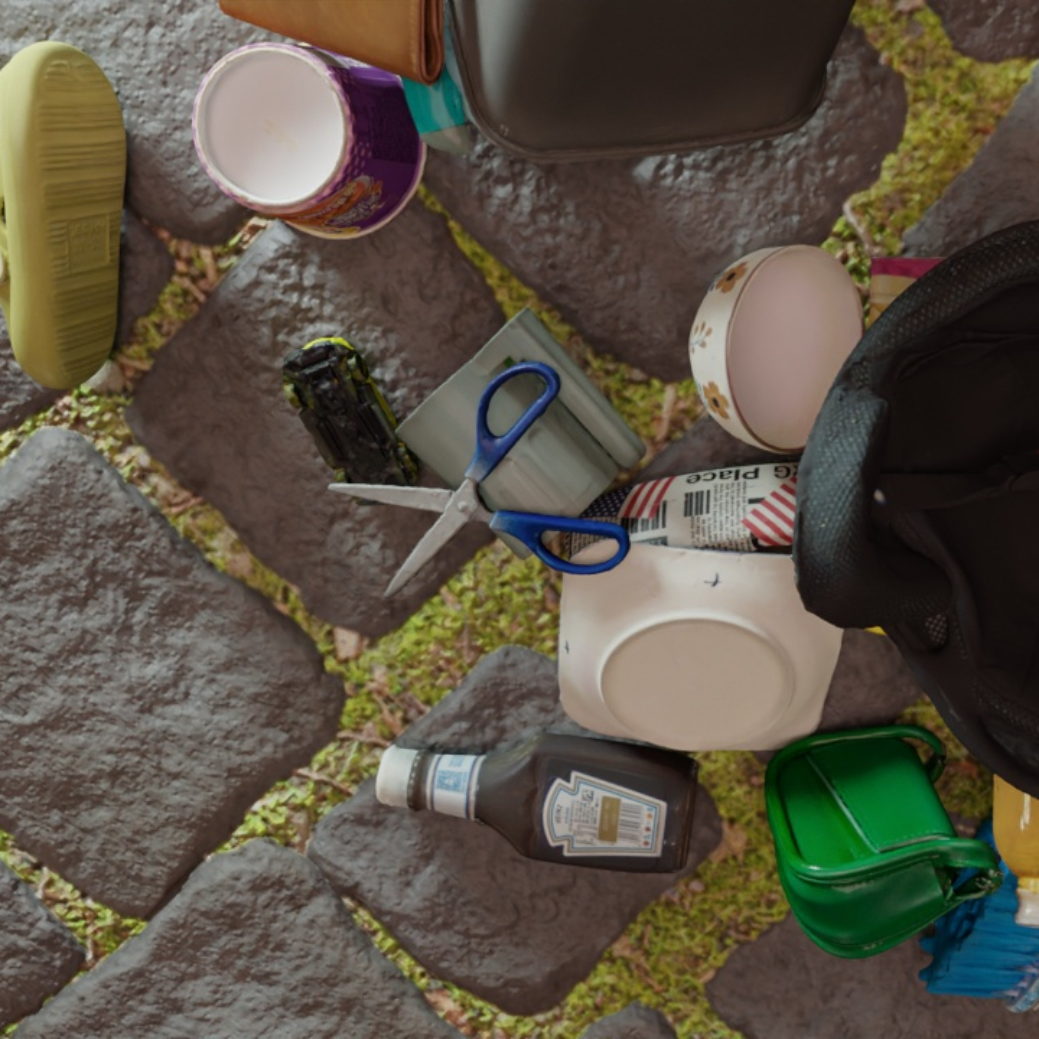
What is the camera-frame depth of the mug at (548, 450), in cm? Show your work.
Edges: (454, 372), (583, 511)
Real size across the line of sight ≈ 10.7 cm
Size in pixels = √((583 - 454)² + (511 - 372)²) = 190 px
Focal length ≈ 1320 px
Distance from the camera = focal length × real size / size in pixels = 1320 × 10.7 / 190 = 74.3 cm
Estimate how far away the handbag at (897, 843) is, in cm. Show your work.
Edges: (812, 734), (912, 936)
Real size across the line of sight ≈ 13.1 cm
Size in pixels = √((912 - 812)² + (936 - 734)²) = 225 px
Distance from the camera = focal length × real size / size in pixels = 1320 × 13.1 / 225 = 76.9 cm
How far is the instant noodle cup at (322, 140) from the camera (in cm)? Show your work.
Edges: (194, 146), (425, 146)
Real size across the line of sight ≈ 12.5 cm
Size in pixels = 425 - 194 = 231 px
Distance from the camera = focal length × real size / size in pixels = 1320 × 12.5 / 231 = 71.4 cm
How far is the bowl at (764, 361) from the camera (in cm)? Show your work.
Edges: (822, 248), (727, 433)
Real size across the line of sight ≈ 11.5 cm
Size in pixels = √((822 - 727)² + (433 - 248)²) = 208 px
Distance from the camera = focal length × real size / size in pixels = 1320 × 11.5 / 208 = 73.0 cm
